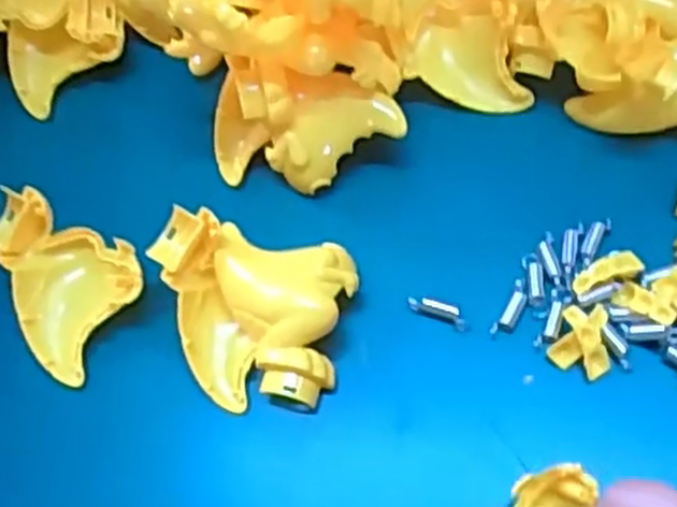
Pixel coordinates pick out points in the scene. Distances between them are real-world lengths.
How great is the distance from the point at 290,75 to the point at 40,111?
13.1 centimetres

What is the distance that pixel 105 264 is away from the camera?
14.63 inches

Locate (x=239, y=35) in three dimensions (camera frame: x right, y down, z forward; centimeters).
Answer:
(-3.6, -8.0, 33.1)

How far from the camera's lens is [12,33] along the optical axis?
421mm

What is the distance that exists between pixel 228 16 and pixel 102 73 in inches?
4.73

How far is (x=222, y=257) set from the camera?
0.352 meters

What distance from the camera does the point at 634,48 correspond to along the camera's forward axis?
35.8cm

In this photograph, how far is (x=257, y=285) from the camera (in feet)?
1.140

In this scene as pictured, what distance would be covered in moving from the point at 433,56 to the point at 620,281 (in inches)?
5.28

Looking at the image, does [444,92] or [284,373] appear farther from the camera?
[444,92]

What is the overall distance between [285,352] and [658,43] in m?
0.204

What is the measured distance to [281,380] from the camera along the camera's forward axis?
1.101ft

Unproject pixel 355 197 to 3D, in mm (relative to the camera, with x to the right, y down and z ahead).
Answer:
(8, -25, 385)

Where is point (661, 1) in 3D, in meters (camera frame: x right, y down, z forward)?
(0.140, -0.109, 0.365)

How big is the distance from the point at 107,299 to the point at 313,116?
11.2cm

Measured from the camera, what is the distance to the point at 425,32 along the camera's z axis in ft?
1.288

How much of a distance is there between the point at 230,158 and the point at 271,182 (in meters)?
0.021

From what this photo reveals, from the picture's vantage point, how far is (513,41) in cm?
37.8

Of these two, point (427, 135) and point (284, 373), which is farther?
point (427, 135)

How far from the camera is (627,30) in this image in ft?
1.164
